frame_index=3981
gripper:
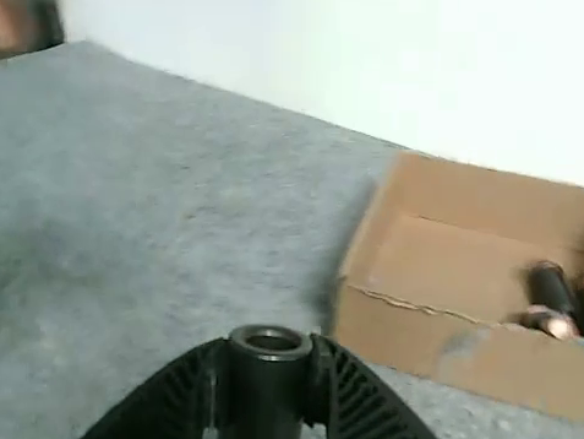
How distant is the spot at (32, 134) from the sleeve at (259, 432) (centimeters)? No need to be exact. 45 cm
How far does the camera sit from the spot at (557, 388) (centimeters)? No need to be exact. 25 cm
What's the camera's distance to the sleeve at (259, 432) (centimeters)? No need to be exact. 11 cm
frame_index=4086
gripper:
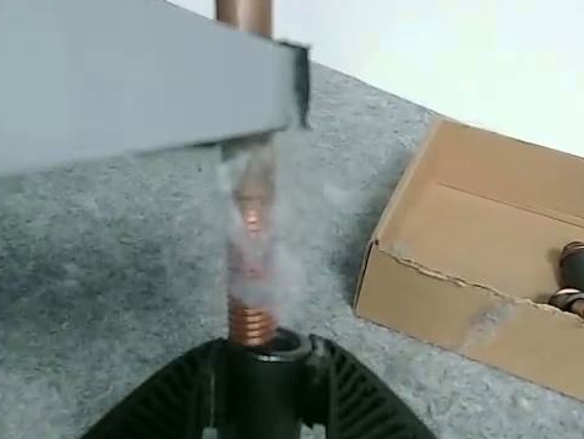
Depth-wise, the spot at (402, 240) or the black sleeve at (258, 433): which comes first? the black sleeve at (258, 433)
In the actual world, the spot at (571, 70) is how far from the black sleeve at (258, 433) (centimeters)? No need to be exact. 40 cm
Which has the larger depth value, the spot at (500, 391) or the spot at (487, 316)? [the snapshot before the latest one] the spot at (487, 316)
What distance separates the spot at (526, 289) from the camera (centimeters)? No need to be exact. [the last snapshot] 31 cm
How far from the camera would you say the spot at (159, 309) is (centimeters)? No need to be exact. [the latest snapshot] 28 cm
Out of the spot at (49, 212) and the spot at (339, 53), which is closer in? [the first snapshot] the spot at (49, 212)
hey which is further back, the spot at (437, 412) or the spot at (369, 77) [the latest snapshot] the spot at (369, 77)
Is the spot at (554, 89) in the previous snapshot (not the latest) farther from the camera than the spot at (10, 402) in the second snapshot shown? yes
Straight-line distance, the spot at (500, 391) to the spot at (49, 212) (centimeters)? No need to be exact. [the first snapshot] 31 cm
